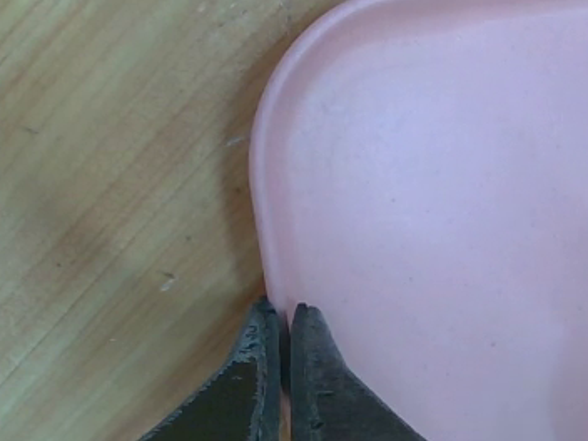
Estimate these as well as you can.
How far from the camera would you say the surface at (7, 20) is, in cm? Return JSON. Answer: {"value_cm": 13.6}
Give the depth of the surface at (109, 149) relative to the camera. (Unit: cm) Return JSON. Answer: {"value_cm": 14.4}
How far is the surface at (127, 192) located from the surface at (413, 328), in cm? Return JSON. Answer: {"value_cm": 6.9}
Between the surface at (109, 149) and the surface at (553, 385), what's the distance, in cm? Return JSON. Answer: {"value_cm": 11.6}
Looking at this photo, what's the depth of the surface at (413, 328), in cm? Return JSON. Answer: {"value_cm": 16.1}
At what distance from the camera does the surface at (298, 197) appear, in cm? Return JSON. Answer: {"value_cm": 15.1}
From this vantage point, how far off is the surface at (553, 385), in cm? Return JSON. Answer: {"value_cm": 17.2}
